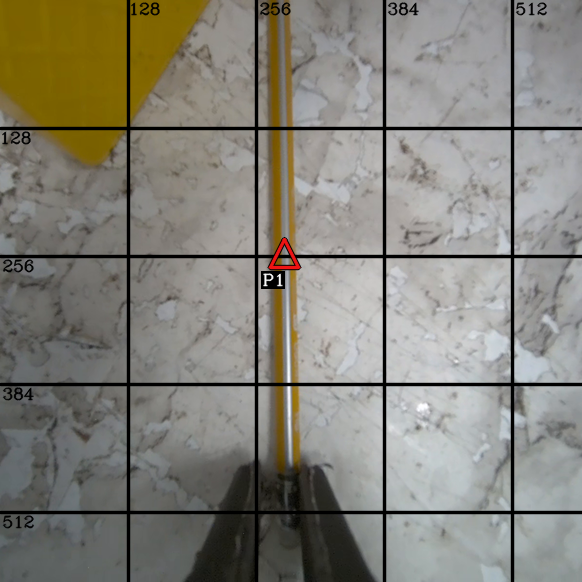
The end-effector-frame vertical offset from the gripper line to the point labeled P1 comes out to 0.053 m up.
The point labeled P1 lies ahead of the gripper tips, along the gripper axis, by 0.036 m.
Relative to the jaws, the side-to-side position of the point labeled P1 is 0.002 m right.
